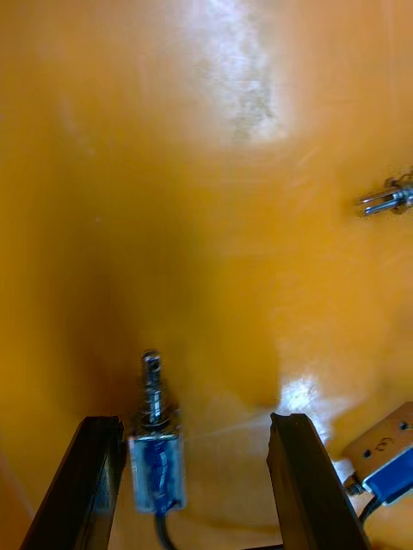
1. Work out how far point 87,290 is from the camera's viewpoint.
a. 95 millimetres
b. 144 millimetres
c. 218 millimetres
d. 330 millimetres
a
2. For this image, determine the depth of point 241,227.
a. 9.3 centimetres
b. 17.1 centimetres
a
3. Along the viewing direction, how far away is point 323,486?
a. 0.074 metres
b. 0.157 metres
a
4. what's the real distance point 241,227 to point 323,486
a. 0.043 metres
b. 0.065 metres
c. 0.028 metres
b
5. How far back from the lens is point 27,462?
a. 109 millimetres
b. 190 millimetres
a
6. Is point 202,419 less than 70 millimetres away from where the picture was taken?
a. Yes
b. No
b
